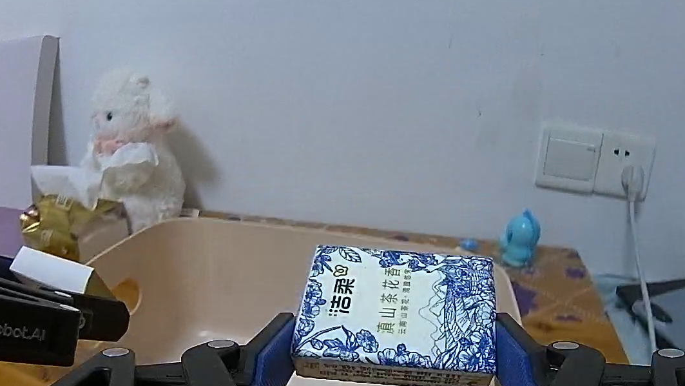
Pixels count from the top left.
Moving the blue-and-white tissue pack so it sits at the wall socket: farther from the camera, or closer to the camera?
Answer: Farther
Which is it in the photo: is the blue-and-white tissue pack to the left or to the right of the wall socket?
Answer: Left
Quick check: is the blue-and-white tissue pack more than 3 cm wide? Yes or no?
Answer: Yes
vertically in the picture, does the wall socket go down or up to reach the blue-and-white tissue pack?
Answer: Down
